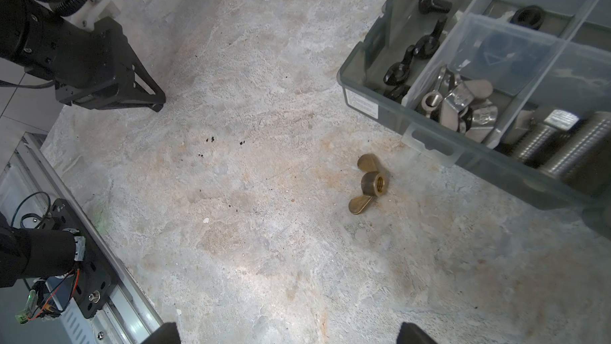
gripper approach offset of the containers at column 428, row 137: 122mm
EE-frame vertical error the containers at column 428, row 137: up 52mm
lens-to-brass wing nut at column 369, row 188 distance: 212mm
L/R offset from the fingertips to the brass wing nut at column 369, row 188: right 79mm
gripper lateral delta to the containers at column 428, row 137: right 116mm
